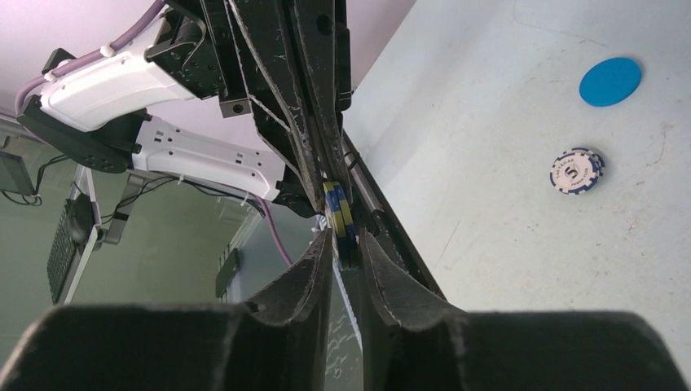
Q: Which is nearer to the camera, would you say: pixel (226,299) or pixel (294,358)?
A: Pixel (294,358).
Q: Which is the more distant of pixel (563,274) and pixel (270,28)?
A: Pixel (563,274).
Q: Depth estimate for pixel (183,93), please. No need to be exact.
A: 316mm.
